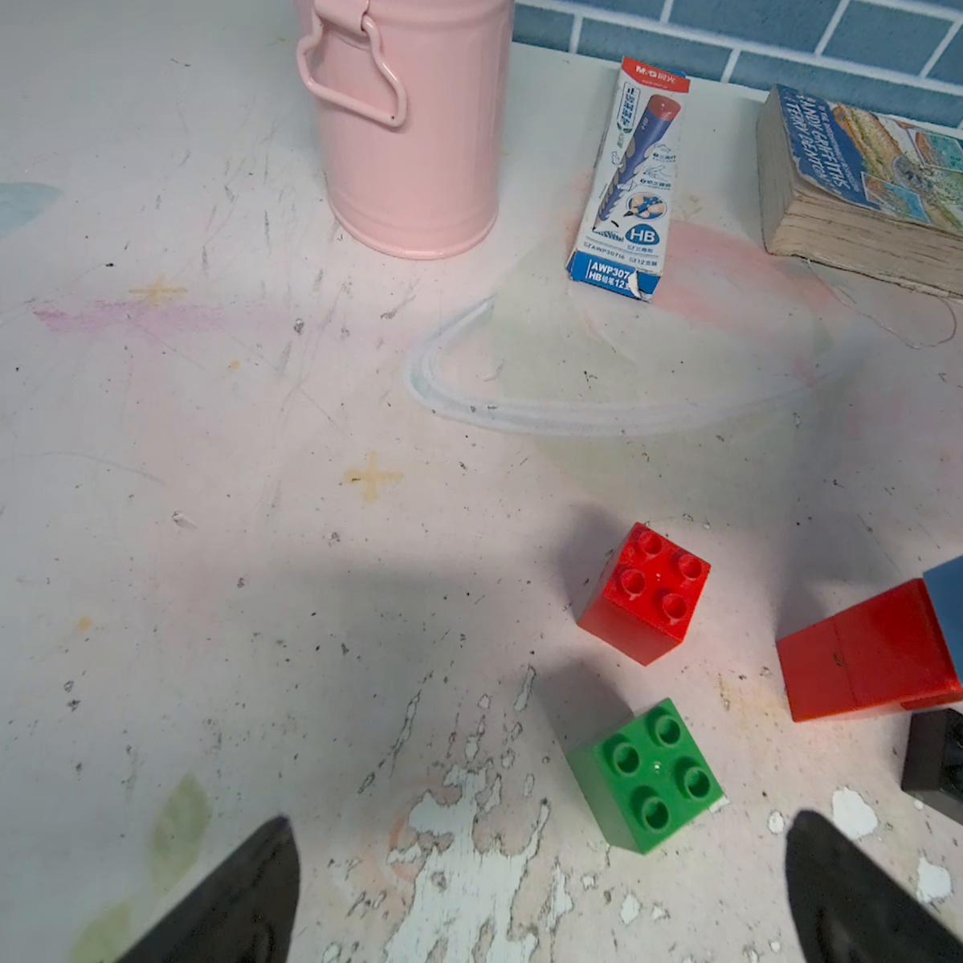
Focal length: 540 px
- Would sliding the book located at (904, 205) a little leftward in the image bring it nearer to the red cube located at (636, 616)?
- Yes
- If this photo is mirrored horizontally, which side of the red cube located at (636, 616) will the book located at (904, 205) be on, right or left?
- Left
- Suppose a haze effect is added that grows stronger toward the top of the picture; which of the red cube located at (636, 616) or the green cube located at (647, 780) looks hazier?
- The red cube
- Trimming the picture strip by strip from its top, does the book located at (904, 205) survive longer than the green cube located at (647, 780)?
- No
